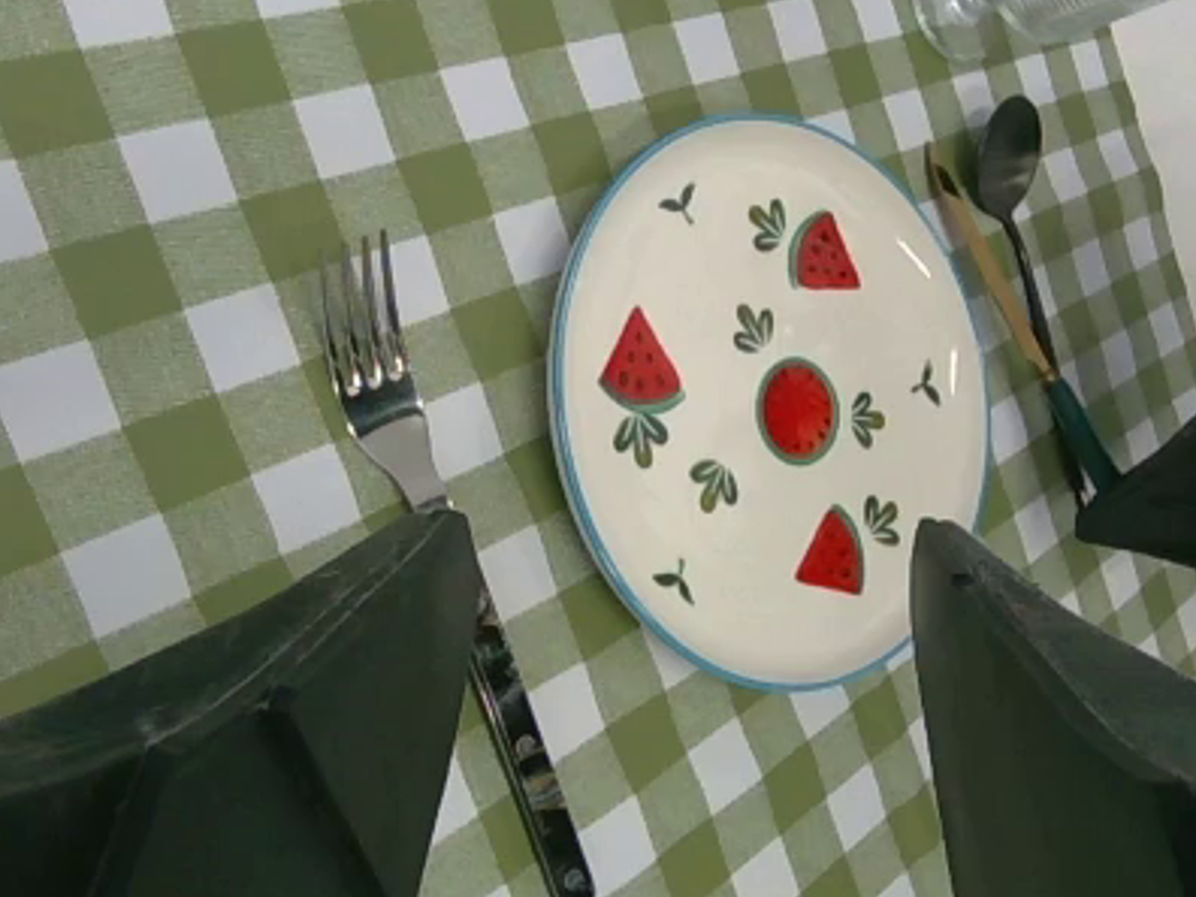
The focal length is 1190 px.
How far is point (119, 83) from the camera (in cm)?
31.0
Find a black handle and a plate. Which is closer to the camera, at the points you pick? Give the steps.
Black handle: at (493, 671), depth ≈ 34.9 cm
Plate: at (768, 400), depth ≈ 43.2 cm
Depths: 34.9 < 43.2
Answer: black handle
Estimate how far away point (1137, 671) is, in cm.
9.3
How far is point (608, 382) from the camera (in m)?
0.387
